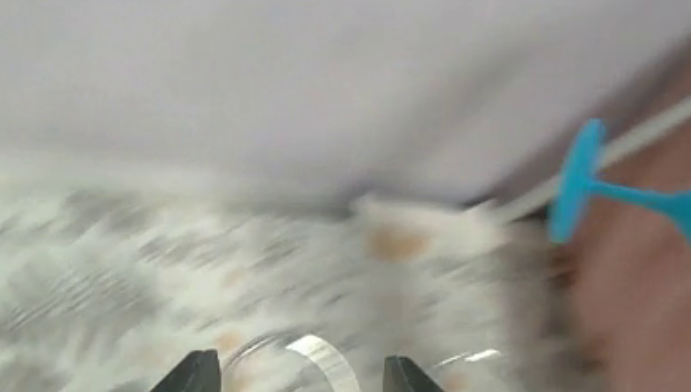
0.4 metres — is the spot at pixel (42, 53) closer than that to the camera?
no

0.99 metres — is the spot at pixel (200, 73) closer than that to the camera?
yes

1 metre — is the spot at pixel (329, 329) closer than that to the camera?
yes

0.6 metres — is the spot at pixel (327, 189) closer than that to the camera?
no

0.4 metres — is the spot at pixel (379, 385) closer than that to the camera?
no

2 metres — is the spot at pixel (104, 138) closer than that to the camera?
yes

